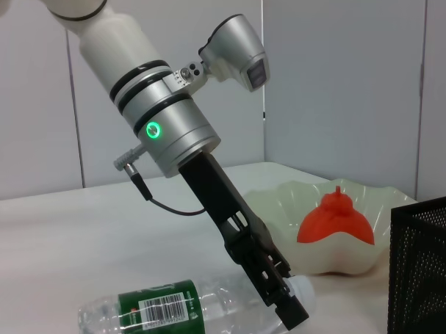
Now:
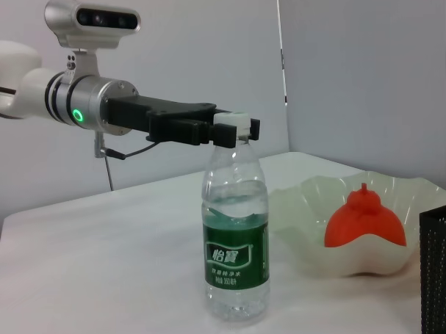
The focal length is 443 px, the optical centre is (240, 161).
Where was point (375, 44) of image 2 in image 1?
[352, 61]
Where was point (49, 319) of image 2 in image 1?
[17, 304]
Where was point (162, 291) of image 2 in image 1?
[134, 281]
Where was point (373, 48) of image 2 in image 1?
[351, 64]
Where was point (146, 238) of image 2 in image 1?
[118, 233]
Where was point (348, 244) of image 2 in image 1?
[322, 241]
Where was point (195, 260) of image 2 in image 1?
[168, 255]
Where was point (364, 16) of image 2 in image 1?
[343, 33]
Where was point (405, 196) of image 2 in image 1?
[376, 204]
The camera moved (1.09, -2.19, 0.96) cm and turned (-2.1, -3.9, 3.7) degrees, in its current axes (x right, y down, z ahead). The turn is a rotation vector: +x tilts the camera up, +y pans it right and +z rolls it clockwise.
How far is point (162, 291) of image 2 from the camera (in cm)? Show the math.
Same point in image 1: (134, 281)
Lens distortion: small
Without the rotation = (134, 281) rotated by (2.1, 3.9, -3.7) degrees = (173, 268)
Disparity in y = 268 - 291 = -23 px
Pixels from centre = 268 - 161 = 107 px
Depth = (focal length × move down - pixels from centre × move ahead) / disparity = (443 × (-2.19) - 107 × 0.96) / (-23) = (-970.17 - 102.72) / (-23) = -1072.89 / (-23) = 46.6 cm
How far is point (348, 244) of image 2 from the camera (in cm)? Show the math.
Same point in image 1: (322, 241)
Lens distortion: small
Without the rotation = (322, 241) rotated by (2.1, 3.9, -3.7) degrees = (358, 219)
Disparity in y = 219 - 244 = -25 px
Pixels from centre = 219 - 161 = 58 px
Depth = (focal length × move down - pixels from centre × move ahead) / disparity = (443 × (-2.19) - 58 × 0.96) / (-25) = (-970.17 - 55.68) / (-25) = -1025.85 / (-25) = 41.0 cm
